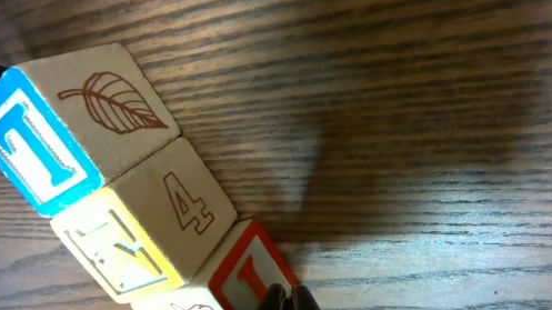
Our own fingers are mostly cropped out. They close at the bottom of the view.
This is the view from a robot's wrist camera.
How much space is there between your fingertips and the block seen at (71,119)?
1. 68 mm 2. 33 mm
1.
